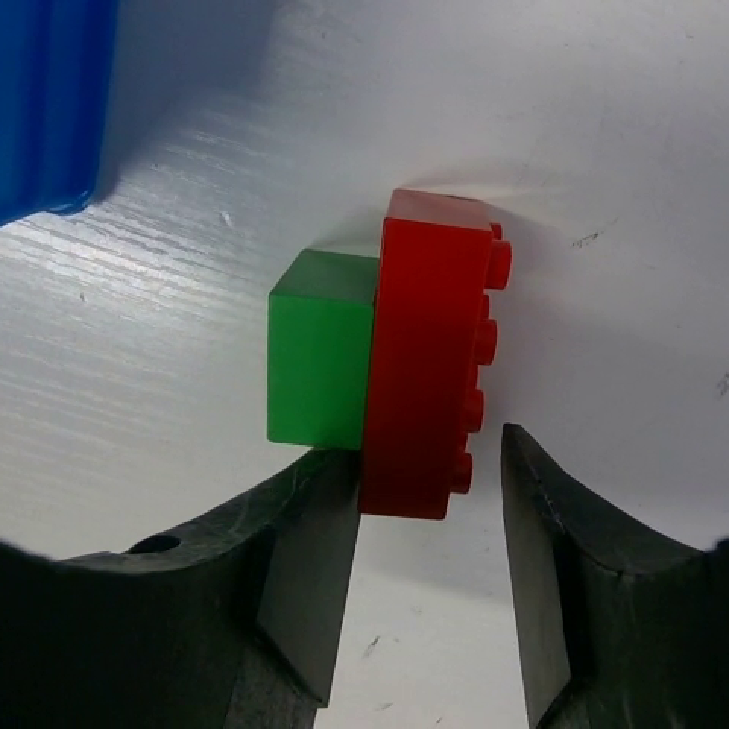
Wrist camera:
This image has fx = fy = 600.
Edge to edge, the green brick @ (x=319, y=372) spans 2 centimeters.
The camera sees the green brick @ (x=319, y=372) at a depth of 11 centimeters.
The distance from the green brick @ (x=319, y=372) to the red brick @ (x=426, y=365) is 2 centimeters.
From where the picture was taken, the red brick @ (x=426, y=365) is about 11 centimeters away.
